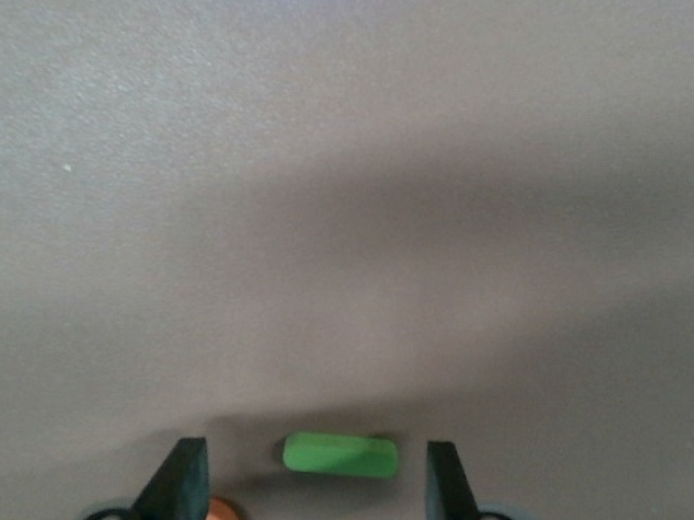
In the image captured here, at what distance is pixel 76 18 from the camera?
0.490 ft

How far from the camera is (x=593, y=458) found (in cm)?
17.1

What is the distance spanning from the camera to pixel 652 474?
0.563 ft

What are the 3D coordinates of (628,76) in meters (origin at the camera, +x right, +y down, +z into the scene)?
(0.073, -0.048, 0.150)

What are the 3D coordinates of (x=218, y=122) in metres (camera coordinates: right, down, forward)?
(-0.034, -0.036, 0.154)

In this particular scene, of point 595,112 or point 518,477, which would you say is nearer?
point 595,112

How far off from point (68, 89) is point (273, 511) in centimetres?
13.2

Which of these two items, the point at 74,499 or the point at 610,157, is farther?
the point at 74,499

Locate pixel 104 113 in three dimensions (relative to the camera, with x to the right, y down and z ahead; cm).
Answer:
(-6.4, -3.9, 15.4)

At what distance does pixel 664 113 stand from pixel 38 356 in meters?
0.18

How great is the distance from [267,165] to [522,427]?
104 millimetres

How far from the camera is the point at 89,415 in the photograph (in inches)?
6.69

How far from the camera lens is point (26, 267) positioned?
0.531 ft

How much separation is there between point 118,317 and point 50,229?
30mm

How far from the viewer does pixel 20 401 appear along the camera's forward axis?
0.556 ft

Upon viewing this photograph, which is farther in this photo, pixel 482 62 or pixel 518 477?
pixel 518 477

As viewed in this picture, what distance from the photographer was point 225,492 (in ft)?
0.57

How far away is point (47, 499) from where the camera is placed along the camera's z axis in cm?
17.5

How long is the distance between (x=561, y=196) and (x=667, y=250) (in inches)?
1.32

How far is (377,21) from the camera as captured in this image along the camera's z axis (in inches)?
5.85

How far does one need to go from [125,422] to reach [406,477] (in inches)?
3.29
